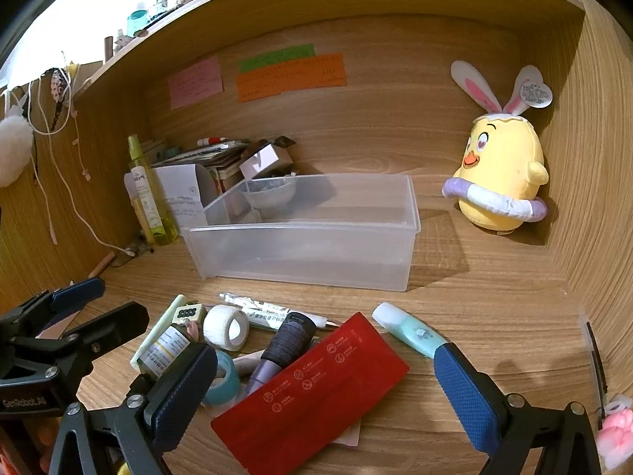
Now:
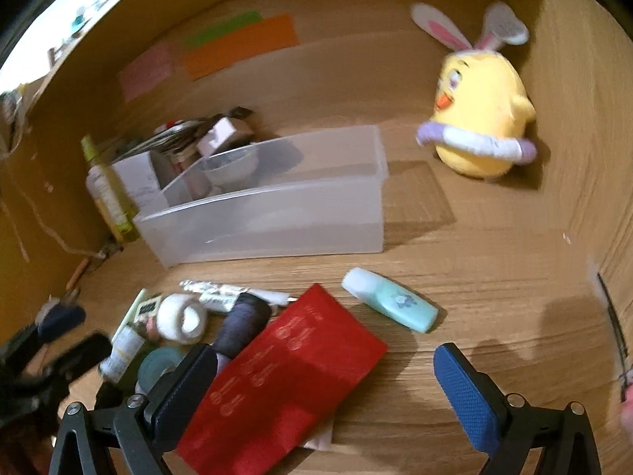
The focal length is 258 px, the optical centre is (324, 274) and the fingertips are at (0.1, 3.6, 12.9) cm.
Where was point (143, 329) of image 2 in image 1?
[185, 331]
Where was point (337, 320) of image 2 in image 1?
[374, 343]
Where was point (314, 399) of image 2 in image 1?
[348, 405]
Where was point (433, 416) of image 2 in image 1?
[439, 426]
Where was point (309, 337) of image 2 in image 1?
[351, 354]
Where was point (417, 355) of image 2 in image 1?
[429, 378]
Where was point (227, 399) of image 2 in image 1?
[277, 398]
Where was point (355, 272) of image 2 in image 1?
[384, 306]
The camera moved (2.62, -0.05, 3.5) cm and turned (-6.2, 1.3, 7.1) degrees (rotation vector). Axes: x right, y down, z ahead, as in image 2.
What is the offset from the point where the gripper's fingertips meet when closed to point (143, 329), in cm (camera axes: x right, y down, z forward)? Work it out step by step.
Match in image 1: (185, 331)
Lens distortion: too large to triangulate
Estimated depth ≈ 18.6 cm
Right of the camera ≈ -16.2 cm
Down from the camera ≈ 4.9 cm
From the fingertips = (right, down, depth) − fingertips = (-16.2, 4.9, 18.6) − (0.1, 3.6, 12.9) = (-16.3, 1.3, 5.7) cm
Between the fingers? no
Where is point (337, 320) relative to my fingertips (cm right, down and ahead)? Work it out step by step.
Match in image 1: (374, 343)
Lens distortion: small
With the camera's turn undone = (374, 343) rotated by (6.2, -1.3, -7.1) degrees = (373, 308)
Disparity in x = 373 − 337 = 36 px
Pixels from centre = 373 − 324 = 49 px
Depth = (focal length × move right − pixels from centre × move ahead) ÷ disparity = (258 × 2.62 − 49 × 3.5) ÷ 36 = (675.96 − 171.5) ÷ 36 = 504.46 ÷ 36 = 14.0 cm
Right of the camera = (x − centre x) × depth ÷ focal length = (337 − 324) × 14.0 ÷ 258 = 0.7 cm
Down from the camera = (y − centre y) × depth ÷ focal length = (320 − 274) × 14.0 ÷ 258 = 2.5 cm
From the fingertips = (right, down, depth) − fingertips = (0.7, 2.5, 14.0) − (0.1, 3.6, 12.9) = (0.6, -1.1, 1.1) cm
Between the fingers? maybe
